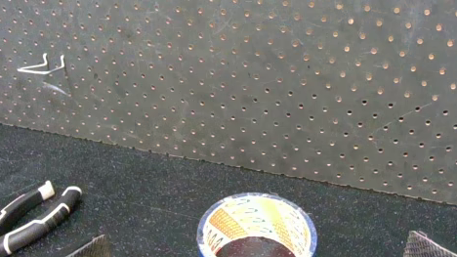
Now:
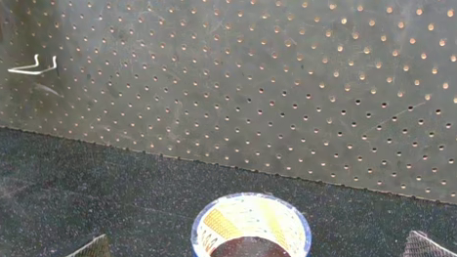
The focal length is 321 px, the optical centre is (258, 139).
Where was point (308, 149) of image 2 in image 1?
[313, 150]
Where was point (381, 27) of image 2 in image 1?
[388, 28]
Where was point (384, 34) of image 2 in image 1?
[391, 35]
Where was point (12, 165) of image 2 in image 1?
[19, 163]
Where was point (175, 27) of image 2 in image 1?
[182, 27]
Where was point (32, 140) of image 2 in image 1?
[40, 138]
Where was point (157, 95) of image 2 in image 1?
[164, 94]
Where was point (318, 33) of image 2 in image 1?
[325, 33]
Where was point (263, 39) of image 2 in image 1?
[269, 39]
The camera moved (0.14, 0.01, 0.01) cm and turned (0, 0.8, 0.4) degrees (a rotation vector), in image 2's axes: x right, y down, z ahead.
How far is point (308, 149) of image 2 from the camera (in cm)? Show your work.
Match in image 1: (313, 150)
Lens distortion: small
With the camera's turn undone = (313, 150) rotated by (0, -0.8, -0.4) degrees = (308, 150)
Parallax in y = 150 − 149 = 1 px, too small to triangulate
Estimated depth ≈ 36.6 cm
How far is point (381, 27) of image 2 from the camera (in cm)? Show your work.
Match in image 1: (388, 28)
Lens distortion: small
With the camera's turn undone = (388, 28) rotated by (0, -0.8, -0.4) degrees = (382, 28)
Parallax in x = 382 − 381 = 1 px, too small to triangulate
Estimated depth ≈ 29.8 cm
